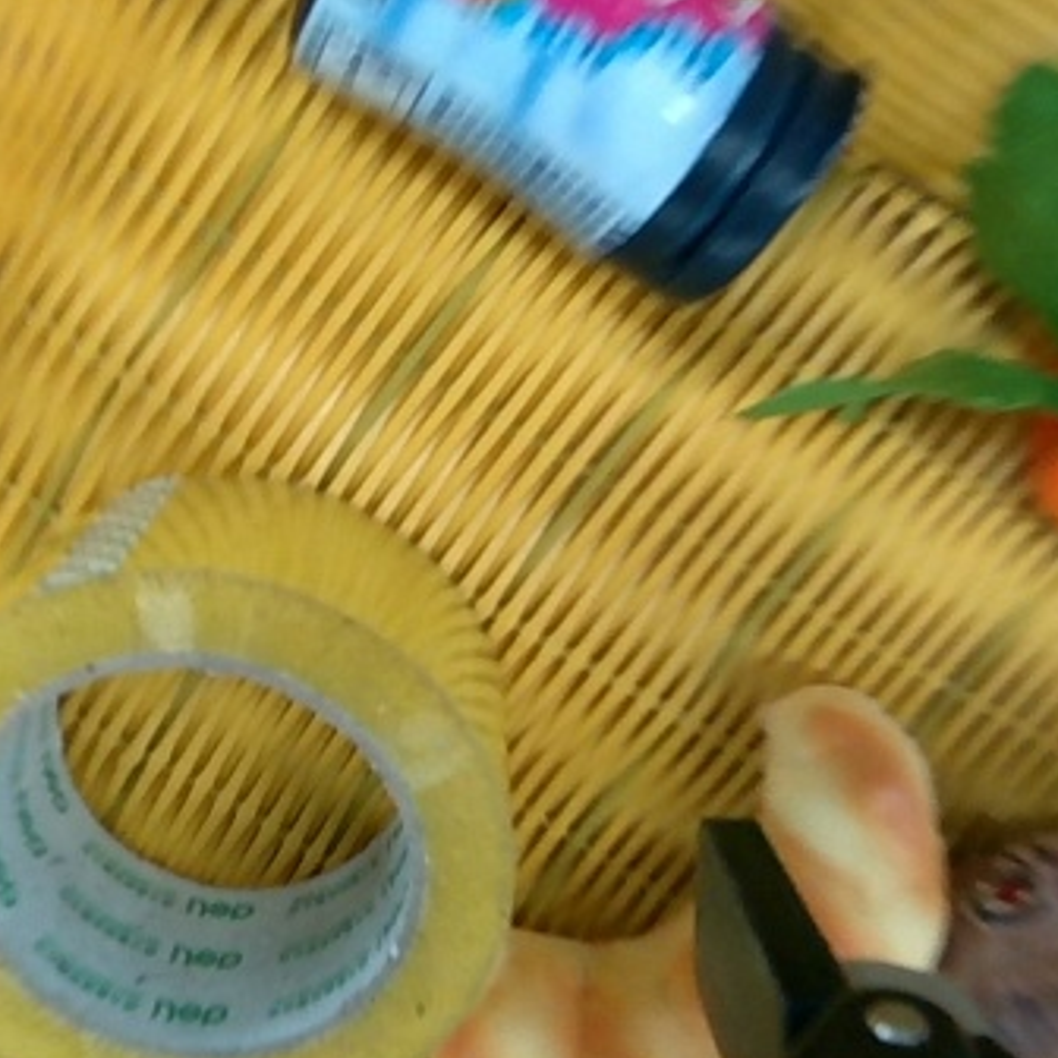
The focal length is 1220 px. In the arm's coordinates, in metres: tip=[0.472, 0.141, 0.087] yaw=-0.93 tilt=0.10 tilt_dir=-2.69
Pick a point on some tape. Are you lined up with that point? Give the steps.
Tape: at (303, 647)
Where the gripper would land: (368, 715)
Offset right in the picture ≈ -0.010 m
Offset up in the picture ≈ 0.012 m
Picture right, in the arm's axes = (cos(yaw), sin(yaw)) = (cos(-0.93), sin(-0.93)) = (0.598, -0.802)
Picture up, in the arm's axes = (-sin(yaw), cos(yaw)) = (0.802, 0.598)
Move = offset right × picture right + offset up × picture up = -0.010 × (0.598, -0.802) + 0.012 × (0.802, 0.598) = (0.004, 0.015) m
New position = tip + move = (0.472, 0.141) + (0.004, 0.015) = (0.476, 0.156) m
Distance to move = √(0.004² + 0.015²) = 0.016 m
Lined up (within 0.02 m)? 0.016 < 0.02, so yes
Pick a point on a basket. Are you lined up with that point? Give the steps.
Basket: at (36, 247)
Where the gripper would land: (368, 715)
Offset right in the picture ≈ -0.064 m
Offset up in the picture ≈ 0.073 m
Picture right, in the arm's axes = (cos(yaw), sin(yaw)) = (cos(-0.93), sin(-0.93)) = (0.598, -0.802)
Picture up, in the arm's axes = (-sin(yaw), cos(yaw)) = (0.802, 0.598)
Move = offset right × picture right + offset up × picture up = -0.064 × (0.598, -0.802) + 0.073 × (0.802, 0.598) = (0.020, 0.095) m
New position = tip + move = (0.472, 0.141) + (0.020, 0.095) = (0.492, 0.236) m
Distance to move = √(0.020² + 0.095²) = 0.097 m
Lined up (within 0.02 m)? 0.097 ≥ 0.02, so no
